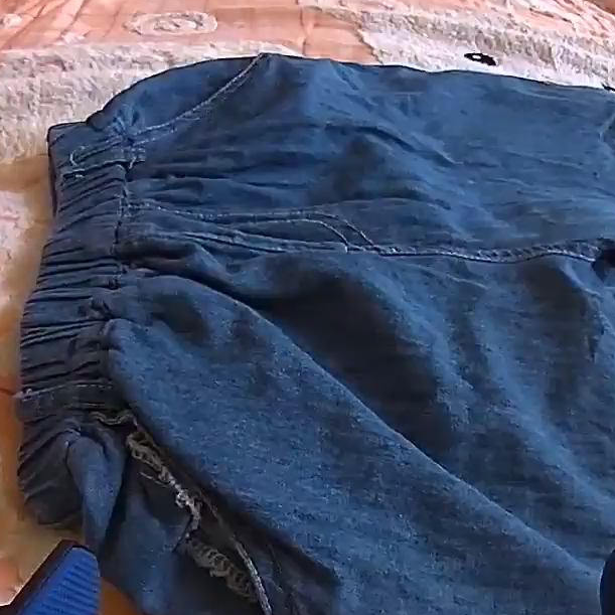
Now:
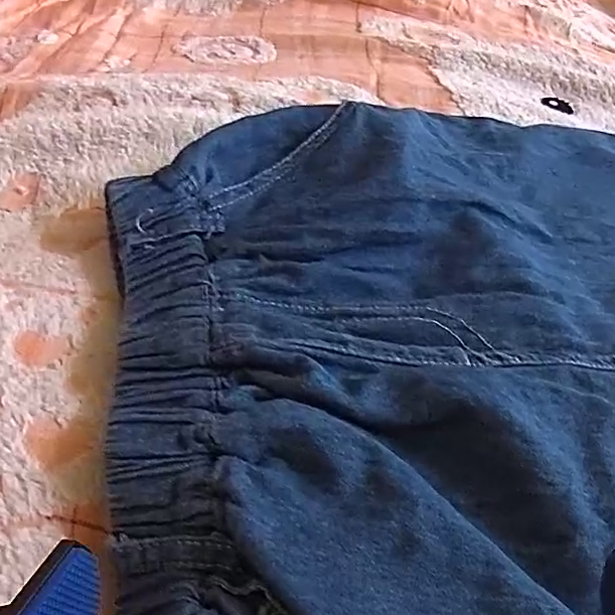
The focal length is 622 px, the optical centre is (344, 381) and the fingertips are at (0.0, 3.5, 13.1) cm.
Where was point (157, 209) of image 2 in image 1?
[88, 146]
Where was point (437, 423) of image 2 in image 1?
[306, 295]
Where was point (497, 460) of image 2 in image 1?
[362, 327]
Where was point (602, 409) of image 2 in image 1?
[476, 291]
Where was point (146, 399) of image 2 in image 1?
[58, 283]
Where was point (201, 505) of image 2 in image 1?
[91, 356]
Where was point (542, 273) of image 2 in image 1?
[431, 185]
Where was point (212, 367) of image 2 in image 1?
[117, 258]
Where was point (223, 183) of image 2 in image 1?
[148, 123]
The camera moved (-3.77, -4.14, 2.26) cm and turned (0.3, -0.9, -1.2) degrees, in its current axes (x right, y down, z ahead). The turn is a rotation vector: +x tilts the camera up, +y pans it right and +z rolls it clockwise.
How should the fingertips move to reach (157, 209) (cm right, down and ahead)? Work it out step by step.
In image 1: (88, 146)
Lens distortion: too large to triangulate
Estimated depth ≈ 24.2 cm
Right of the camera ≈ -7.7 cm
Down from the camera ≈ -7.1 cm
Offset = (right, down, depth) - fingertips = (-7.7, -7.1, 24.2) - (0.0, 3.5, 13.1) = (-7.7, -10.6, 11.1) cm
Would closing now pinch that exact spot? no
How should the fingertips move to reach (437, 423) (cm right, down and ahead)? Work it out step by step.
In image 1: (306, 295)
Lens distortion: small
Without the rotation = (306, 295) rotated by (-0.3, 0.9, 1.2) degrees = (318, 298)
Shift in y = 298 - 423 = -125 px
Pixels from centre = 298 - 381 = -83 px
Depth = (focal length × move down - pixels from centre × move ahead) / shift = (622 × (-4.14) - (-83) × 2.26) / (-125) = (-2575.08 - (-187.58)) / (-125) = -2387.5 / (-125) = 19.1 cm
Right of the camera = (x - centre x) × depth / focal length = (437 - 344) × 19.1 / 622 = 2.9 cm
Down from the camera = (y - centre y) × depth / focal length = (423 - 381) × 19.1 / 622 = 1.3 cm
Offset = (right, down, depth) - fingertips = (2.9, 1.3, 19.1) - (0.0, 3.5, 13.1) = (2.9, -2.2, 6.0) cm
Would closing now pinch that exact spot? no
